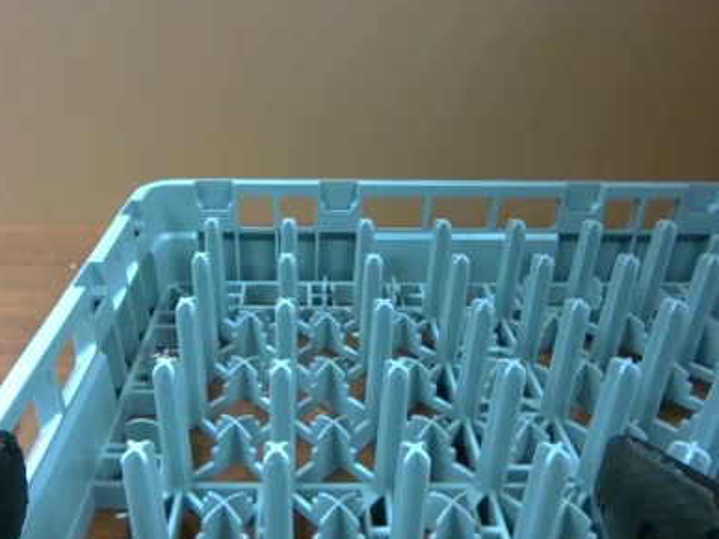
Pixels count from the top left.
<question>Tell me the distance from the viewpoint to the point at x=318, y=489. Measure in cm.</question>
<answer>30.0 cm</answer>
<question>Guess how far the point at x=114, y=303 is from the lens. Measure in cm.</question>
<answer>35.5 cm</answer>
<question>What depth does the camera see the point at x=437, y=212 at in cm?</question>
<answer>47.9 cm</answer>
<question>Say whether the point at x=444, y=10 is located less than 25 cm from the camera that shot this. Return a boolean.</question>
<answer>false</answer>
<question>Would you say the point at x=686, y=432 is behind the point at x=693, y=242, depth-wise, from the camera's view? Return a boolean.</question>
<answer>false</answer>
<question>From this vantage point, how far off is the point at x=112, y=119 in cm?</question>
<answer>56.5 cm</answer>
